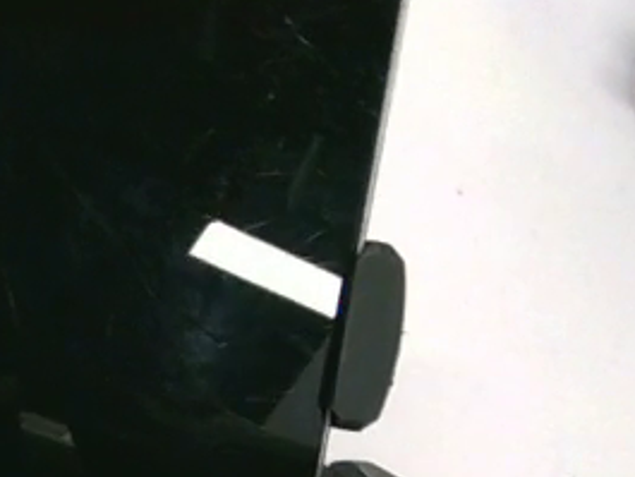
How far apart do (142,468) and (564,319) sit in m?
0.337

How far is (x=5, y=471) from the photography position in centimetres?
12.3

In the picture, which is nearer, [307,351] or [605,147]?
[307,351]

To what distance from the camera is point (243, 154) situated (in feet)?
0.446

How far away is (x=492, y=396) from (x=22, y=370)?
31.1cm

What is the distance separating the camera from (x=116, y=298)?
12.9 cm

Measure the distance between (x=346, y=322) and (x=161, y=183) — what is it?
3.0cm

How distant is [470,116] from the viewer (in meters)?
0.485

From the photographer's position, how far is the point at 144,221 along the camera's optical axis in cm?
13.1

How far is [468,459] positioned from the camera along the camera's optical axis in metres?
0.398

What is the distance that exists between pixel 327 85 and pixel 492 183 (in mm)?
336

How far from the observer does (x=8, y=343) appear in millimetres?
123

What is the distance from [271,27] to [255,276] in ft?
0.104

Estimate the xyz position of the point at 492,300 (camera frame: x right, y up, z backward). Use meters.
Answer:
(0.065, -0.026, -0.438)

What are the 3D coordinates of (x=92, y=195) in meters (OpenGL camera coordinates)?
(-0.028, 0.006, -0.128)

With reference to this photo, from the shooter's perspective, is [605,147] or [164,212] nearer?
[164,212]

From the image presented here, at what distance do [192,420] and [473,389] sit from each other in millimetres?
292

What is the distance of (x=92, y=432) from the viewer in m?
0.127

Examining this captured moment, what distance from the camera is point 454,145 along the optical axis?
1.553ft

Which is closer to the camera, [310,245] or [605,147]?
[310,245]

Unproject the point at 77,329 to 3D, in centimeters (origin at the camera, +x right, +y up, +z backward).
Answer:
(-3.0, -1.1, -12.7)
